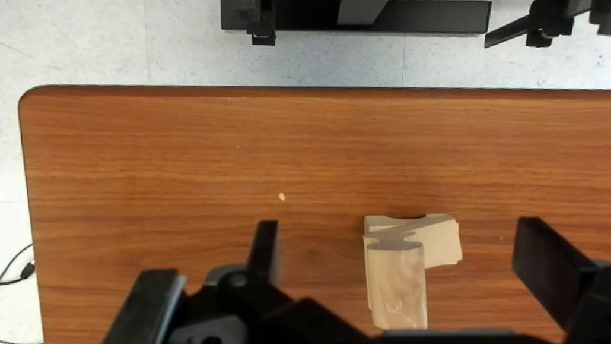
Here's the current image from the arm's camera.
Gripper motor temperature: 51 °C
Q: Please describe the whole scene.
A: A brown wood-grain tabletop is seen from above, with a few light tan, wood-like pieces on it and dark gripper fingers along the bottom of the view. Beyond the table is a pale speckled floor, with black equipment or furniture parts at the top. A thin black cable is visible at the left edge.
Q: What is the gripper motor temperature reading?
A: The gripper motor temperature is 51 °C.
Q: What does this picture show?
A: It shows a view from above of a brown wood-grain table with light tan, wood-like pieces on it and black gripper fingers in the foreground.
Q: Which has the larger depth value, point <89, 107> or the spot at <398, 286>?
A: Point <89, 107>
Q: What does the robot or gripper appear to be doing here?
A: It seems to be handling or reaching toward the light wooden pieces on the table.
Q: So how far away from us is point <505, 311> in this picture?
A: Approx. 345 mm
